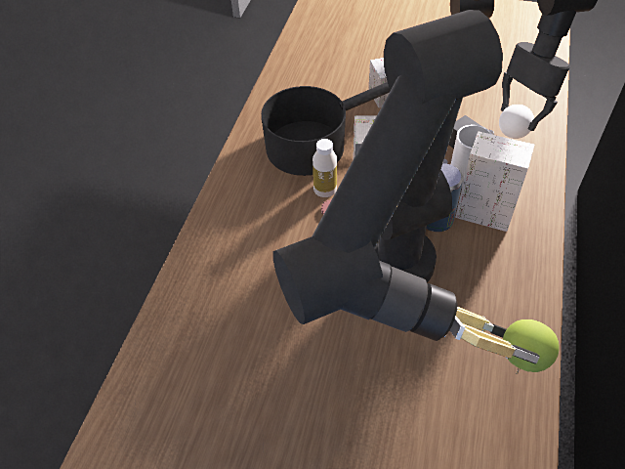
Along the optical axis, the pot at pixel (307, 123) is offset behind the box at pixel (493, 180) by 0.9 ft.
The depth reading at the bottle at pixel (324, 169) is 3.9 ft.
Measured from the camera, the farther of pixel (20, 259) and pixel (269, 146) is pixel (20, 259).
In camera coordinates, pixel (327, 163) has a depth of 3.9 ft.
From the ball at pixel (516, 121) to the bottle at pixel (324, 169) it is 1.3 ft.
